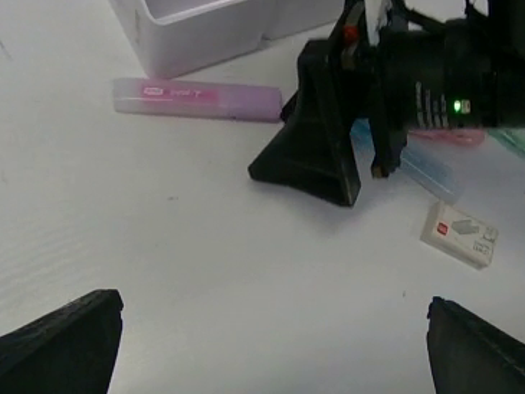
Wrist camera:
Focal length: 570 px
remaining TCP advance to the pink marker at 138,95:
24.6 cm.
left or right from the fingertips to the eraser at 455,232:
Right.
gripper advance to level with the eraser at 455,232:
19.2 cm.
the pink marker sideways distance from gripper:
10.4 cm left.
